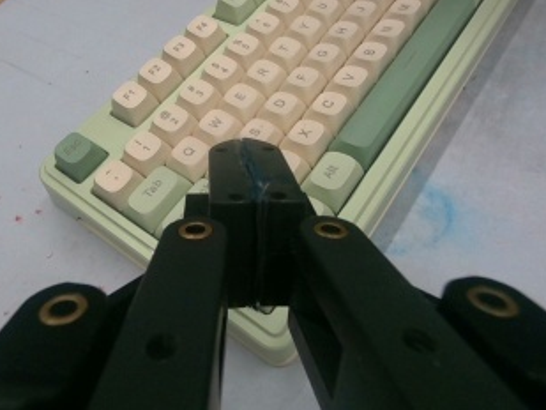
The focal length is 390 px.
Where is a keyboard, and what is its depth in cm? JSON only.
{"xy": [324, 69], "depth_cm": 18.1}
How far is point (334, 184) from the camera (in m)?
0.146
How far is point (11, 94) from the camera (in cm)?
27.5
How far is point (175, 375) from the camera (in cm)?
4.6
